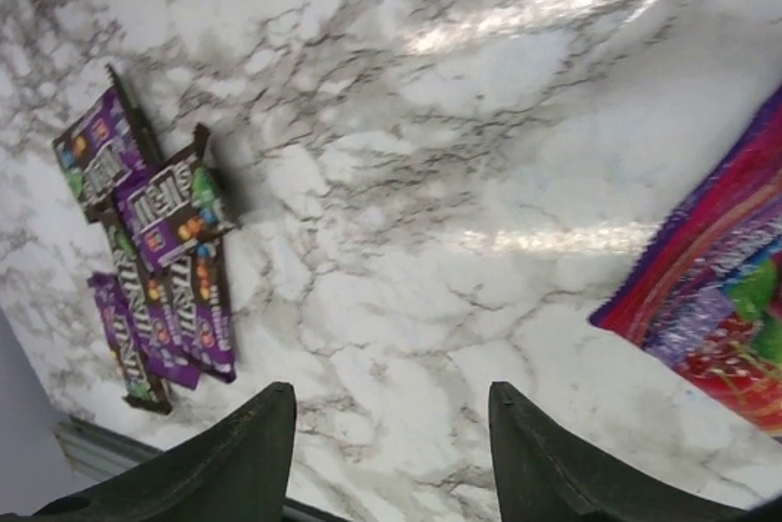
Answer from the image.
how far is the packet seen at 145,389 away from the gripper tips
Answer:
423 mm
